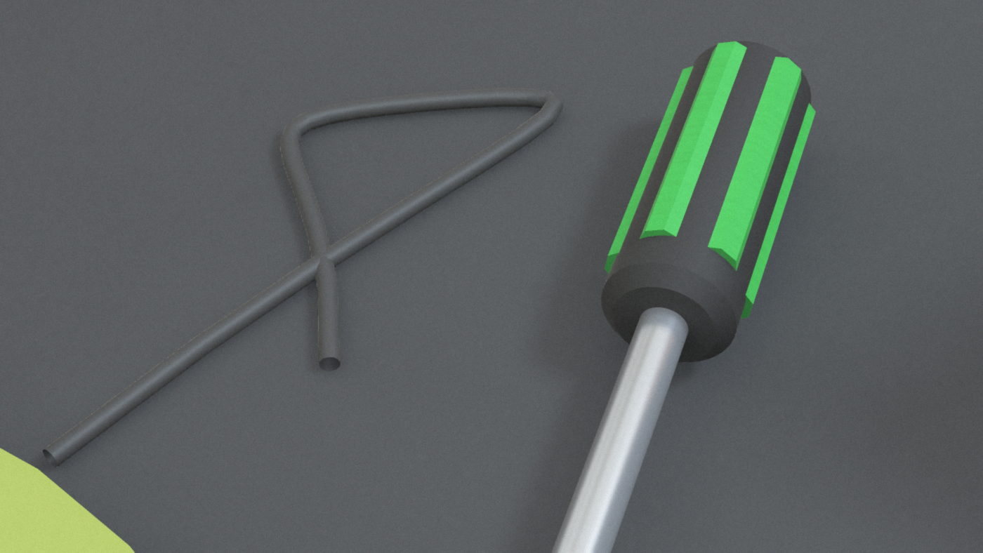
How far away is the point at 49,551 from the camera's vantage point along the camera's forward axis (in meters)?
0.316

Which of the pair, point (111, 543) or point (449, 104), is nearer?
point (111, 543)

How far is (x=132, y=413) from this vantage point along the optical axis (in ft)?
1.164

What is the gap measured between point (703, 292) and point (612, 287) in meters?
0.017

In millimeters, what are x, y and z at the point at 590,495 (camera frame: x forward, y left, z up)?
(321, -16, -35)

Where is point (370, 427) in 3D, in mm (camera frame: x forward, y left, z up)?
(353, 21, -27)

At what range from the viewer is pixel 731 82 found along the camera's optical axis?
37.8cm

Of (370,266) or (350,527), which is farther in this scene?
(370,266)

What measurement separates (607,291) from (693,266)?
0.056 ft

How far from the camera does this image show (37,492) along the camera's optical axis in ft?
1.061

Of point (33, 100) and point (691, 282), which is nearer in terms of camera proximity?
point (691, 282)

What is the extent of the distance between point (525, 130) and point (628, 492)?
10.1 cm

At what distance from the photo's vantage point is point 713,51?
389mm

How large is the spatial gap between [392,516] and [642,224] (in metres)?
0.069

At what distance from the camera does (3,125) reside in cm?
40.7

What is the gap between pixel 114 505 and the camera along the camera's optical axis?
341mm

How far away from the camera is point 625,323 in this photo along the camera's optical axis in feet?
1.165
